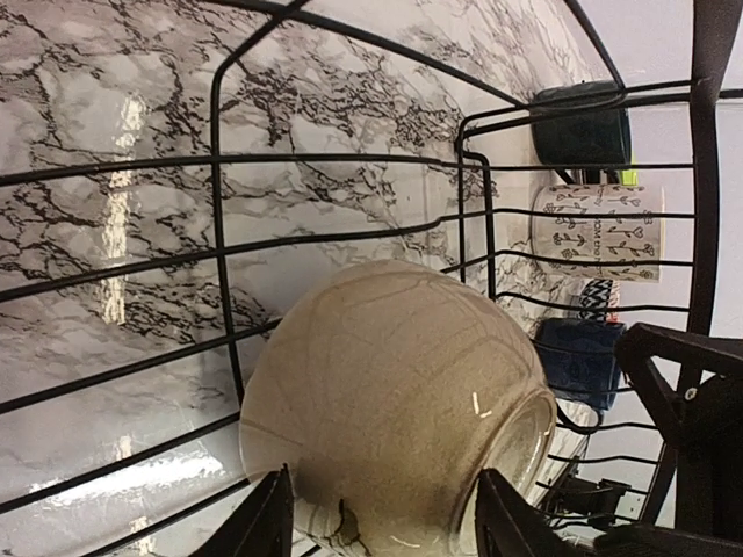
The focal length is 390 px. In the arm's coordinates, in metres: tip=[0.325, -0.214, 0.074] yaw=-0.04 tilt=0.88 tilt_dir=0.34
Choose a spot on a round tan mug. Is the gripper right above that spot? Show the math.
Round tan mug: at (395, 406)
Where the gripper would land: (382, 490)
Gap right in the picture ~ 0.004 m
Gap up in the picture ~ 0.024 m
Picture right, in the arm's axes = (cos(yaw), sin(yaw)) = (cos(-0.04), sin(-0.04)) = (0.999, -0.040)
Picture up, in the arm's axes = (-sin(yaw), cos(yaw)) = (0.040, 0.999)
Move = gap right * picture right + gap up * picture up = 0.004 * (0.999, -0.040) + 0.024 * (0.040, 0.999) = (0.005, 0.024) m
Goal = tip + move = (0.325, -0.214) + (0.005, 0.024) = (0.330, -0.190) m
Length of the move = sqrt(0.005**2 + 0.024**2) = 0.025 m
Lined up (within 0.02 m)? 0.025 >= 0.02, so no
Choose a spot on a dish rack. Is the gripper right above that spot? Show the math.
Dish rack: at (217, 231)
Where the gripper would land: (382, 490)
Gap right in the picture ~ -0.005 m
Gap up in the picture ~ 0.068 m
Picture right, in the arm's axes = (cos(yaw), sin(yaw)) = (cos(-0.04), sin(-0.04)) = (0.999, -0.040)
Picture up, in the arm's axes = (-sin(yaw), cos(yaw)) = (0.040, 0.999)
Move = gap right * picture right + gap up * picture up = -0.005 * (0.999, -0.040) + 0.068 * (0.040, 0.999) = (-0.002, 0.068) m
Goal = tip + move = (0.325, -0.214) + (-0.002, 0.068) = (0.323, -0.146) m
Length of the move = sqrt((-0.002)**2 + 0.068**2) = 0.068 m
Lined up (within 0.02 m)? 0.068 >= 0.02, so no
